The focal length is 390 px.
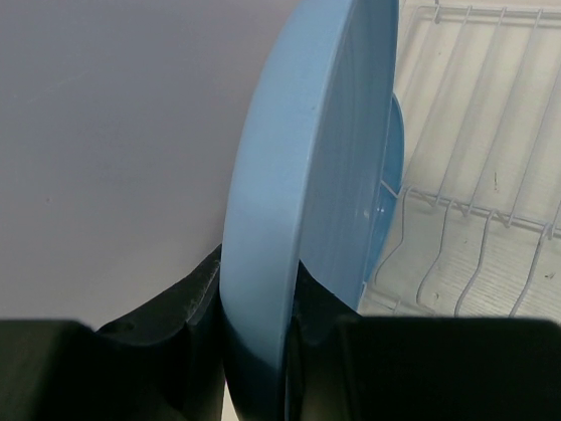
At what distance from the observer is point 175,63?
31.5 cm

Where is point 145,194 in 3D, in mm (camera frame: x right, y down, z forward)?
(-120, -14, 344)

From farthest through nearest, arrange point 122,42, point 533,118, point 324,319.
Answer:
point 533,118 → point 122,42 → point 324,319

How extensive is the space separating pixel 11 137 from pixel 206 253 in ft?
0.82

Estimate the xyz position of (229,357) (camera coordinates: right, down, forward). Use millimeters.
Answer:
(-12, 35, 93)

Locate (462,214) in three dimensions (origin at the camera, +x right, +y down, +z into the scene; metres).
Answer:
(0.165, 0.004, 0.358)

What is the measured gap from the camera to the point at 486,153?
363mm

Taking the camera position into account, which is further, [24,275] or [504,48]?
[504,48]

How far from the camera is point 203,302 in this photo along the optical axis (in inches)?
3.48

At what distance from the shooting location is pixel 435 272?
0.35 meters

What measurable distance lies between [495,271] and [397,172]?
0.12m

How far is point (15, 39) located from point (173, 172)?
0.536 feet

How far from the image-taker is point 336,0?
0.306 ft

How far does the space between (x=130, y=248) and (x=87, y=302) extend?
0.06 metres

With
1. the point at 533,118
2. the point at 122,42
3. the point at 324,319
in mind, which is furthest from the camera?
the point at 533,118

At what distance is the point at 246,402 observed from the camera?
0.09m

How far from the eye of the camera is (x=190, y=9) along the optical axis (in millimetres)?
305

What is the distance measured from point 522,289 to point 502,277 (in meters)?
0.02

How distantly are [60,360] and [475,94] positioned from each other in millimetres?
424

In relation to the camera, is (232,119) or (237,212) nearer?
(237,212)

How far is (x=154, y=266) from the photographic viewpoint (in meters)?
0.39

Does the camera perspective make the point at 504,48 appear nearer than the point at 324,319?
No

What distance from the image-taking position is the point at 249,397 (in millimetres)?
90
